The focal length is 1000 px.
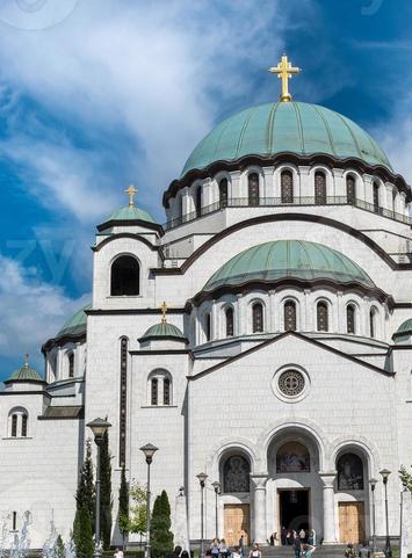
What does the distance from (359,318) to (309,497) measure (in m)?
9.04

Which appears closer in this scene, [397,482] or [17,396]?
[397,482]

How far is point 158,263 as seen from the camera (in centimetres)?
5426

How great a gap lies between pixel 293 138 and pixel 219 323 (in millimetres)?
12432

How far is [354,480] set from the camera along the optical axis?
44612 mm

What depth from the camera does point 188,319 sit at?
51764mm

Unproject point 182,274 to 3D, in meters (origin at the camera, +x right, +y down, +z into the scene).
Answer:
(-1.20, -0.25, 53.06)

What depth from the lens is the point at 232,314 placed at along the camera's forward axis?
4842 cm

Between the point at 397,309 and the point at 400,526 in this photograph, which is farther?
the point at 397,309

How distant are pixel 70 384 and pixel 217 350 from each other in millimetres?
14742

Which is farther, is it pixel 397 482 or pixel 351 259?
pixel 351 259

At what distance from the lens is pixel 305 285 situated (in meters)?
47.0

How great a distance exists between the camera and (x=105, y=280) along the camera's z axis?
176ft

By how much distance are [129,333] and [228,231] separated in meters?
7.37

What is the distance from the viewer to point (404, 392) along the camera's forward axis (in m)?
46.3

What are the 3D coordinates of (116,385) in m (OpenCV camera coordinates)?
(-4.36, 5.25, 49.97)

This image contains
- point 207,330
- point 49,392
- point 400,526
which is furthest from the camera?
point 49,392

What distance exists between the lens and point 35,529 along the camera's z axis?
5001 cm

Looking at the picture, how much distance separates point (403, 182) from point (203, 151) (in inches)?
467

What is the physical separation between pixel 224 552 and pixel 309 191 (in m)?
23.8

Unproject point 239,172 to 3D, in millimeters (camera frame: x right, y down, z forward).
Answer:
(1841, -5803, 54554)

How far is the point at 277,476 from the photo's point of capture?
4533cm

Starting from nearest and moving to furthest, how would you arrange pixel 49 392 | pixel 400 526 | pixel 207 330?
pixel 400 526
pixel 207 330
pixel 49 392
